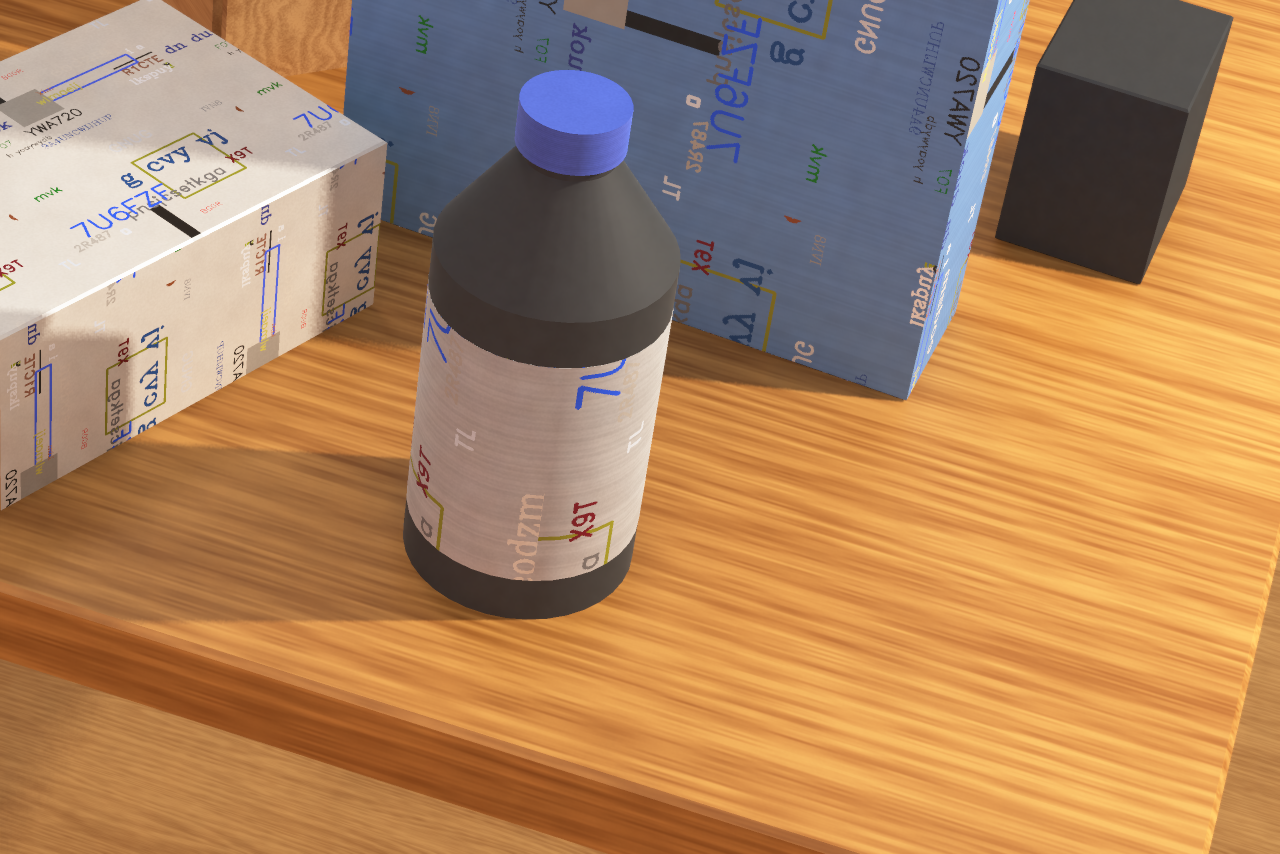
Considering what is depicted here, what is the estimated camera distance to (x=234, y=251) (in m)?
0.916

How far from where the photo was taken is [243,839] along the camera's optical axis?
1.949 m

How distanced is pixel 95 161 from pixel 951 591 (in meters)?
0.283

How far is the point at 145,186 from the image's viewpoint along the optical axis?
915 millimetres

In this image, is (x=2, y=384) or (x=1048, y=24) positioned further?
(x=1048, y=24)

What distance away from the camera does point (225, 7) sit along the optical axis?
105.4 cm

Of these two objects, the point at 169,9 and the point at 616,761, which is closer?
the point at 616,761

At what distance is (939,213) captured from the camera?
3.082 ft

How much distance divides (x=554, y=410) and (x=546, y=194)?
60 millimetres

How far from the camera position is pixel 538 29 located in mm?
957

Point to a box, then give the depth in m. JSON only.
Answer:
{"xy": [1112, 131], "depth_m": 1.019}

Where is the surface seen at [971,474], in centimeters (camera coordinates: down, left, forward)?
(1.5, -10.2, 96.1)

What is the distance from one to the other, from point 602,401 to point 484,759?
0.340 feet

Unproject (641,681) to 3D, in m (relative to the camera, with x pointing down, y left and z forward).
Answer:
(0.071, 0.000, 0.872)

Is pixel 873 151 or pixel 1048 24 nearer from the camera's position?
pixel 873 151

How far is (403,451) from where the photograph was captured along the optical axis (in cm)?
93.6

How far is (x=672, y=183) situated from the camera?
3.184ft

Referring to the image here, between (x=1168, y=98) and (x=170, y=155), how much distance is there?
0.322 m
